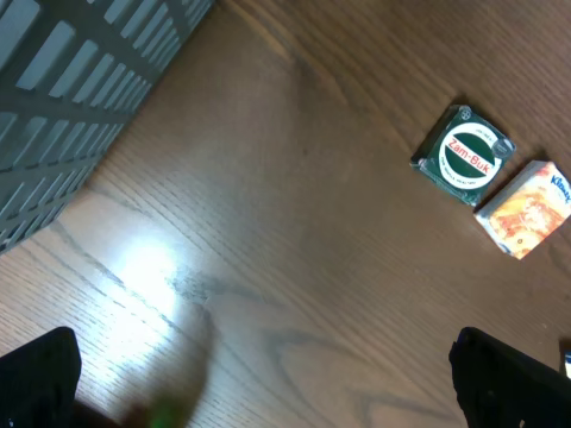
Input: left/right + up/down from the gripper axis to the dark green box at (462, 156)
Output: Move the gripper 6.7 in right and 1.1 in down.
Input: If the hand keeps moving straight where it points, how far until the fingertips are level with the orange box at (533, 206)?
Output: Close to 9.0 in.
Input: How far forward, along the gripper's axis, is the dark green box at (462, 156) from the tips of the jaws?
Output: It's 9.7 in.
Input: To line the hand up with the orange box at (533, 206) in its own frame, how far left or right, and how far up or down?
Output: The in-plane displacement from the gripper axis to the orange box at (533, 206) amounts to 9.2 in right and 2.6 in down.
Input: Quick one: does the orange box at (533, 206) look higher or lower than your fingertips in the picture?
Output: In the picture, the orange box at (533, 206) appears higher than the fingertips.
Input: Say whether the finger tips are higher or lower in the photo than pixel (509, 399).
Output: In the photo, the finger tips appear higher than pixel (509, 399).
